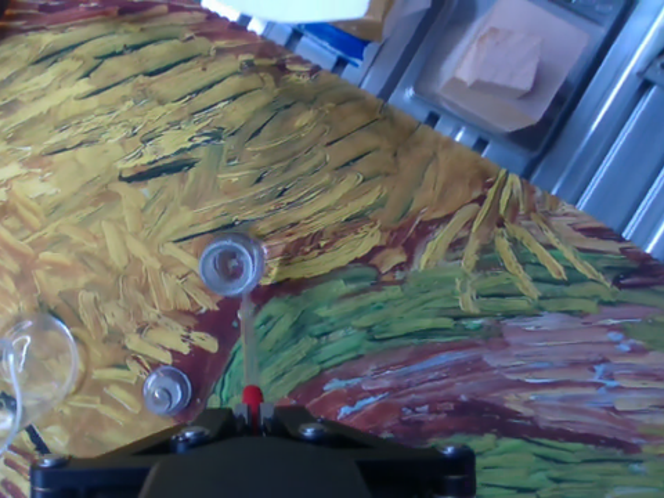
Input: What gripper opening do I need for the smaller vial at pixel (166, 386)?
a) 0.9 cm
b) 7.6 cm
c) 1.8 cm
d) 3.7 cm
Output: d
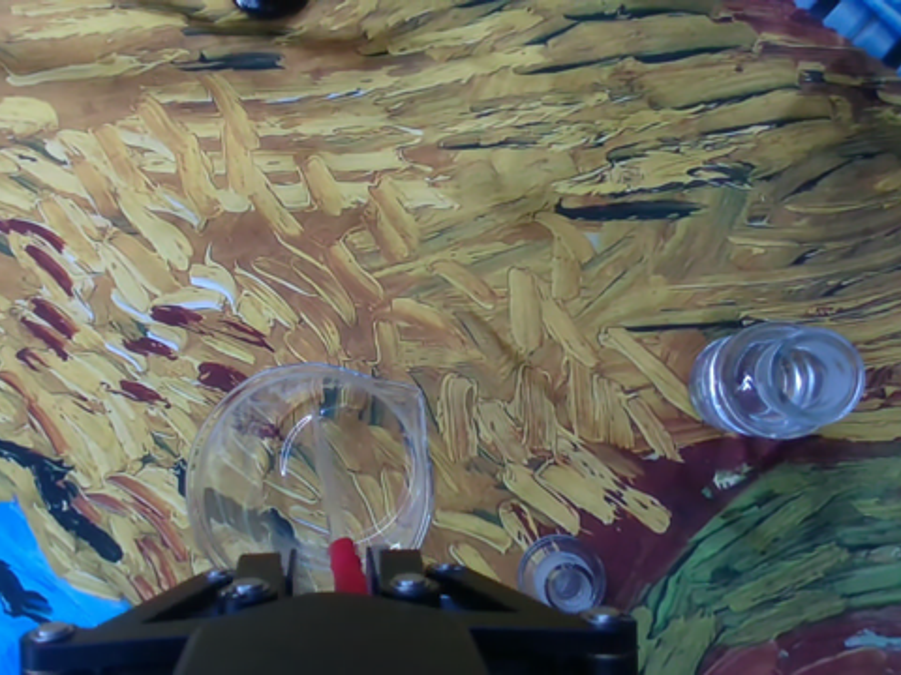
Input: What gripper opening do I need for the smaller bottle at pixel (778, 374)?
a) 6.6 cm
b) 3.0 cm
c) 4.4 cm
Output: c
